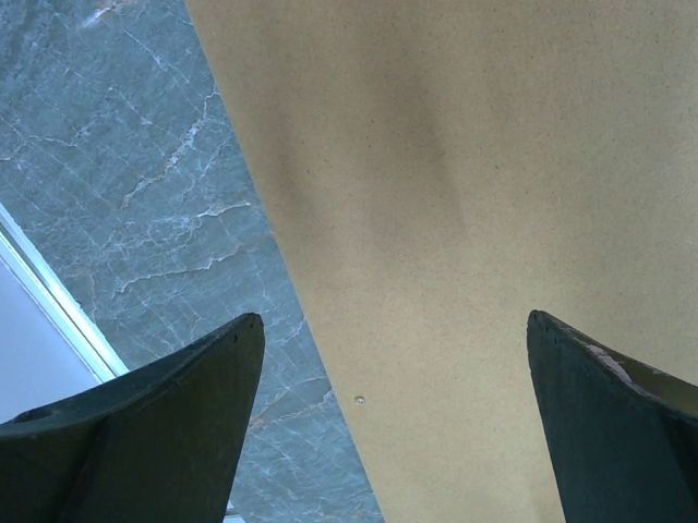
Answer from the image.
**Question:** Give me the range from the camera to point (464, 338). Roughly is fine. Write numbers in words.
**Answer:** Twenty-one centimetres.

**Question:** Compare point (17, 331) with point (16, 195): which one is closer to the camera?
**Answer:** Point (16, 195).

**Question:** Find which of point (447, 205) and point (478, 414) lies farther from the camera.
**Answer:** Point (478, 414).

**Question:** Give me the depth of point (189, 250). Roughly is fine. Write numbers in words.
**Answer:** Twenty-two centimetres.

